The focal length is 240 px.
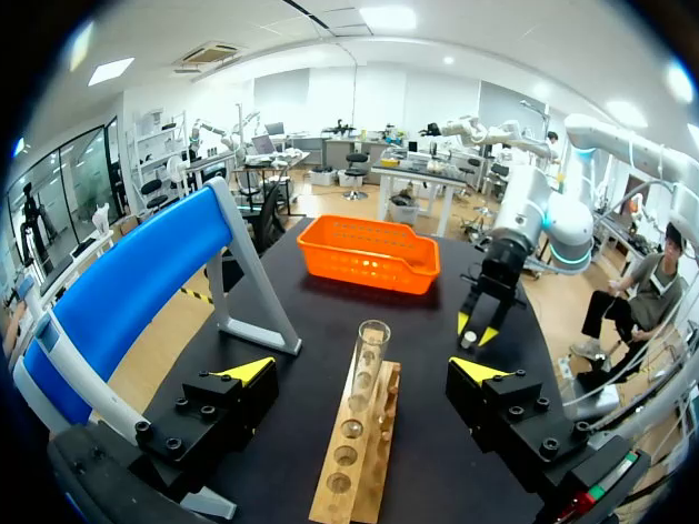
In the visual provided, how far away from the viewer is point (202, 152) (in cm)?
385.9

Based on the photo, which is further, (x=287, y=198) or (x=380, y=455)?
(x=287, y=198)

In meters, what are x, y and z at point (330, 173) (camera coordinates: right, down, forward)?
(-0.306, -1.400, 3.552)

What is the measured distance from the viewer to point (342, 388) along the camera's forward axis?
30.7 cm

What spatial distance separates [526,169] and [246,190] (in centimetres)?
270.7

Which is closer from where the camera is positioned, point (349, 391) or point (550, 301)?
point (349, 391)

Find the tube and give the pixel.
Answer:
[368,363]

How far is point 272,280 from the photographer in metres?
0.51

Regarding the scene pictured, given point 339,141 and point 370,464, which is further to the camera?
point 339,141

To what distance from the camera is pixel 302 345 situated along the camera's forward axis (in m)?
0.37

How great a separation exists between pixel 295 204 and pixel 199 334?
9.125ft

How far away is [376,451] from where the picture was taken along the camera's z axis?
8.47 inches

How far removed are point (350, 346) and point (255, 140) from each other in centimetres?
212.4

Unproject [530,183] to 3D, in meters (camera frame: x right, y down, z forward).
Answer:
(0.350, -0.161, 0.344)

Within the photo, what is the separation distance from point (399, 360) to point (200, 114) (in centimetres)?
566.4

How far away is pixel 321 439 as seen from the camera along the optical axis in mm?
240

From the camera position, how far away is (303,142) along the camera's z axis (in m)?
4.86

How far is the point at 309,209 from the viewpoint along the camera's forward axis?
2.86m
